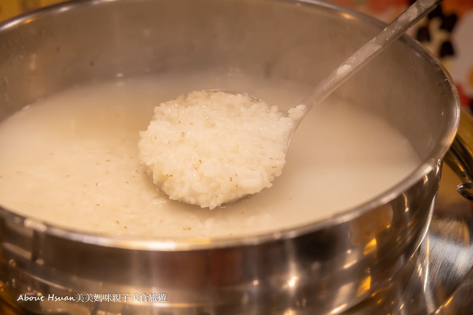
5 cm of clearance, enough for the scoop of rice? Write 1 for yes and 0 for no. 0
